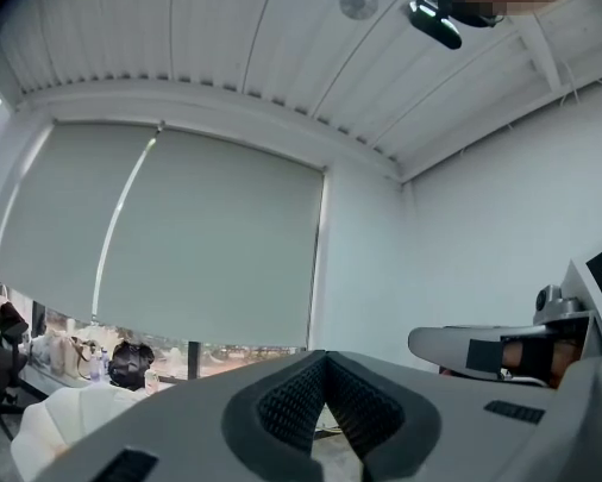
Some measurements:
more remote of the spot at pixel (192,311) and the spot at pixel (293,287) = The spot at pixel (293,287).
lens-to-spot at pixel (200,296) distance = 1.19m.
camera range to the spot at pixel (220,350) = 1.29m.
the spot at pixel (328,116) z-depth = 1.59m.
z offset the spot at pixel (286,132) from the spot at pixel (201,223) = 0.23m.
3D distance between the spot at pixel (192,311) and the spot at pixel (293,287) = 0.78m.
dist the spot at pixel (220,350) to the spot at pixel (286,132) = 1.97m.
